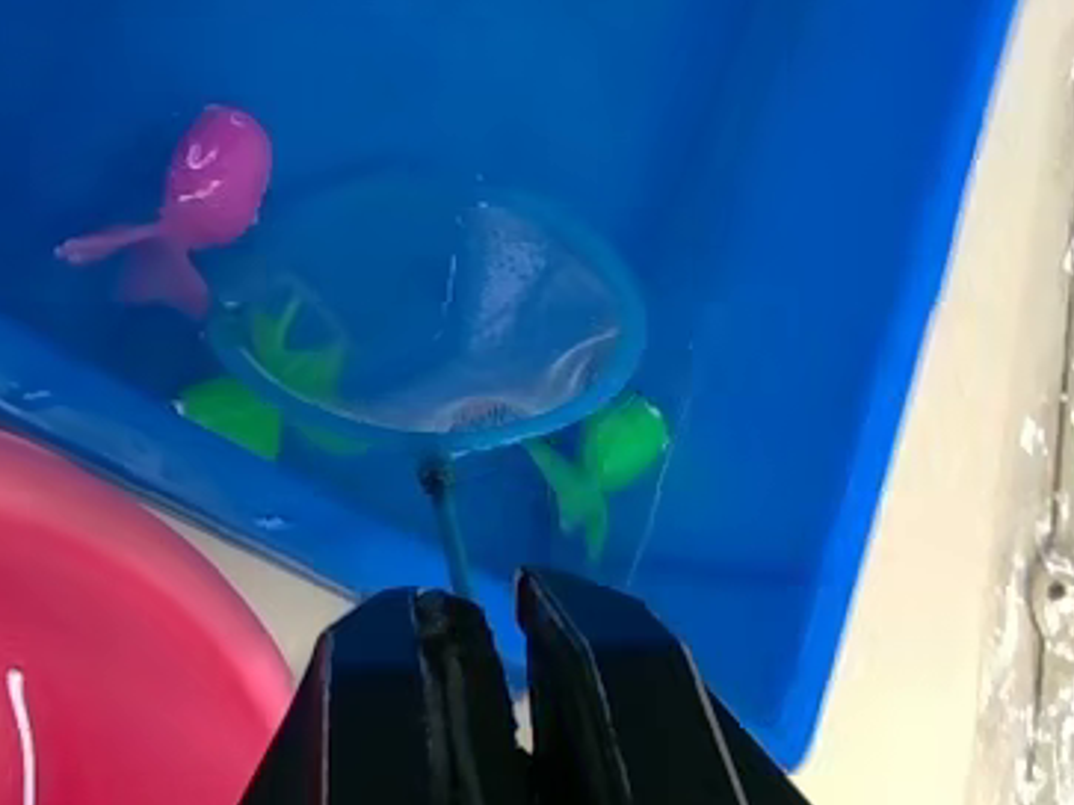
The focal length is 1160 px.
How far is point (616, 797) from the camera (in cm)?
6.4
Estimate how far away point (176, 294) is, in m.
0.18
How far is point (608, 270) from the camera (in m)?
0.23
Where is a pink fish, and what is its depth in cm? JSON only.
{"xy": [220, 167], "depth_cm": 17.9}
